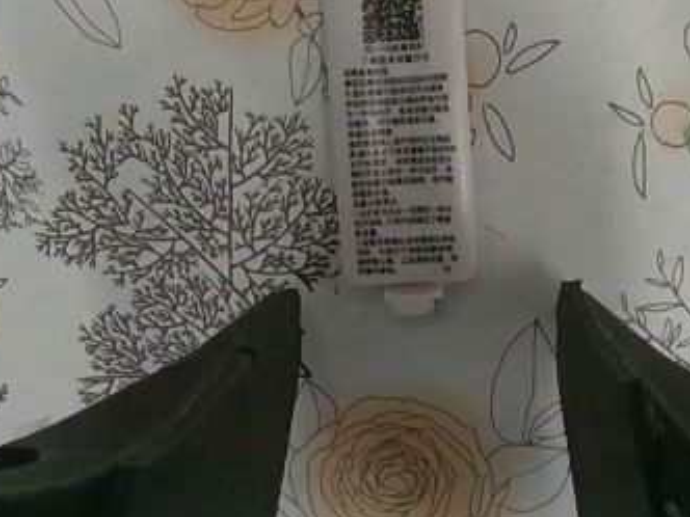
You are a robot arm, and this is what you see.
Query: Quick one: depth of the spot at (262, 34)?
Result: 14.5 centimeters.
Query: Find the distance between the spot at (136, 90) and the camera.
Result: 15.2 centimeters.
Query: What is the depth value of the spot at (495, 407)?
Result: 15.8 centimeters.
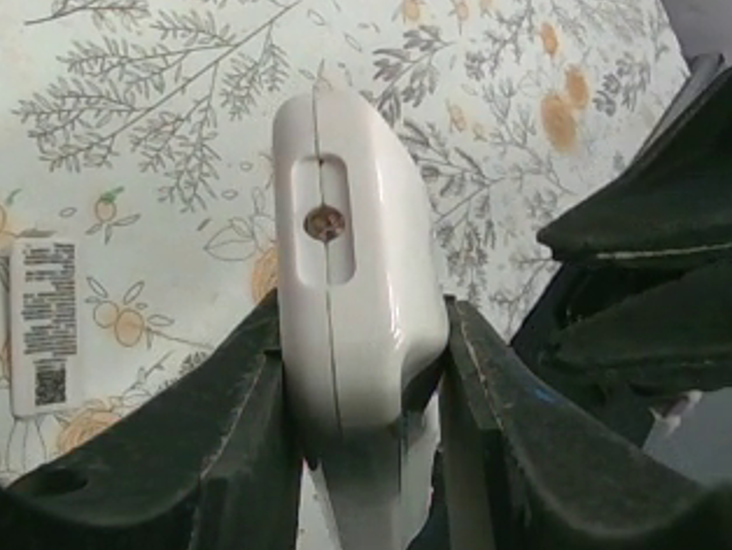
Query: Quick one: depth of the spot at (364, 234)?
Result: 11.3 centimeters.
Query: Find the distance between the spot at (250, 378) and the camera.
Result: 10.5 centimeters.
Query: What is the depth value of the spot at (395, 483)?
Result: 13.5 centimeters.
